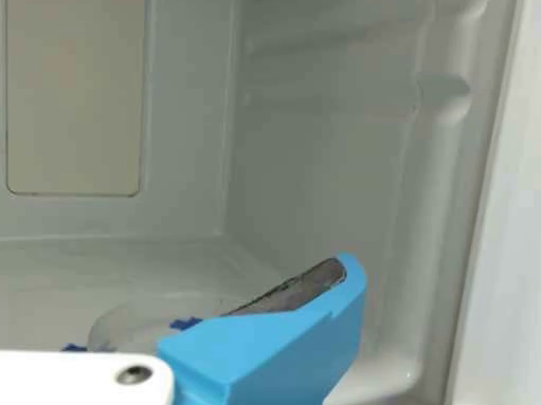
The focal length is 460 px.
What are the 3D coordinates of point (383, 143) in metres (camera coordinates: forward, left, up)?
(0.249, -0.062, 0.032)

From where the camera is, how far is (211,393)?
7.1 cm

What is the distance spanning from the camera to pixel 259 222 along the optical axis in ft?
1.24

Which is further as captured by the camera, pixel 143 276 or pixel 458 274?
pixel 143 276

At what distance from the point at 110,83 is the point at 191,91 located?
0.216ft

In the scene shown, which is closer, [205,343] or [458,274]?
[205,343]

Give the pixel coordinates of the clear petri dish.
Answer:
(147, 314)

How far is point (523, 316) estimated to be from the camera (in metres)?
0.16

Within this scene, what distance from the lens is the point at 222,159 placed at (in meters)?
0.43

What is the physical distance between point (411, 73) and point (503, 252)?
0.10 metres

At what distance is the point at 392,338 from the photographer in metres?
0.24

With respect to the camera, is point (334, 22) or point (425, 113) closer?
point (425, 113)

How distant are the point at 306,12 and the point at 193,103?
137mm

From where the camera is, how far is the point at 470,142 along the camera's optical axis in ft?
0.67

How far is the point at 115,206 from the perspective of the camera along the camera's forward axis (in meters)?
0.40

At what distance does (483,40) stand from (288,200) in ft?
0.57

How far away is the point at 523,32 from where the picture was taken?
16.8 cm

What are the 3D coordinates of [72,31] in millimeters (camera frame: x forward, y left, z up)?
(366, 153, 133)
